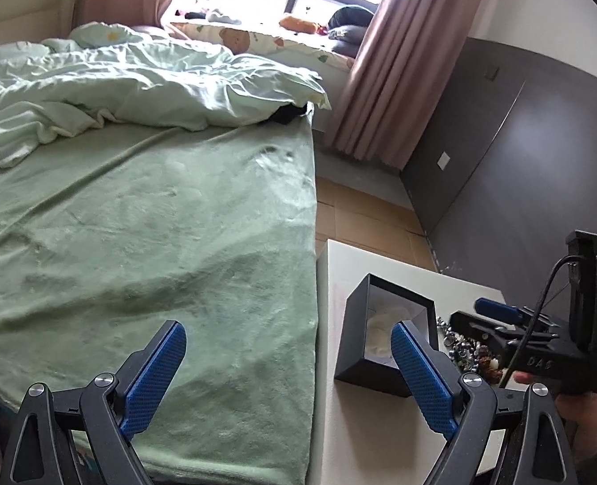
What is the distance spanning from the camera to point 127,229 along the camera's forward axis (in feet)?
1.023

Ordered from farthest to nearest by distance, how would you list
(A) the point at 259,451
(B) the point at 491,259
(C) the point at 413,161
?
(C) the point at 413,161
(B) the point at 491,259
(A) the point at 259,451

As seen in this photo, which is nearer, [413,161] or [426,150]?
[426,150]

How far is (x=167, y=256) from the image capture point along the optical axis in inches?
12.07

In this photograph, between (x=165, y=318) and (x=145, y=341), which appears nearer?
(x=145, y=341)

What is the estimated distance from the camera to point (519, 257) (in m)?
0.760

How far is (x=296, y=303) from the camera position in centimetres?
33.0

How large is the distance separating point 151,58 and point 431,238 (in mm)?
1552

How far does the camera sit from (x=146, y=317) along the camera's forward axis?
0.825ft

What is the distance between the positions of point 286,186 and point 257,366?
0.347 meters

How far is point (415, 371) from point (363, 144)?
1740mm

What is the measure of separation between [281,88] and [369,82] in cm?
96.0

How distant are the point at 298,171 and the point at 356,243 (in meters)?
0.678

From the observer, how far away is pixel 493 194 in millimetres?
953

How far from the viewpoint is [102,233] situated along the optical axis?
0.960ft

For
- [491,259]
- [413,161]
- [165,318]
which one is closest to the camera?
[165,318]

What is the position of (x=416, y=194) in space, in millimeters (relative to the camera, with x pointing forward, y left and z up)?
(1610, -749, 304)

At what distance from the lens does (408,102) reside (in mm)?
1465

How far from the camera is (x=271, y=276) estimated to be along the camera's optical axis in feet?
1.129

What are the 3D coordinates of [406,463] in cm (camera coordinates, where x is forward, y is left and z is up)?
(20.9, -12.2, -24.1)

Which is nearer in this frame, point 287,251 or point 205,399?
point 205,399

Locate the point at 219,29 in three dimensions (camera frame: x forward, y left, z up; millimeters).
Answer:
(1280, 476, 1339)

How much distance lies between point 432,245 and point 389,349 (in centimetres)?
118.9
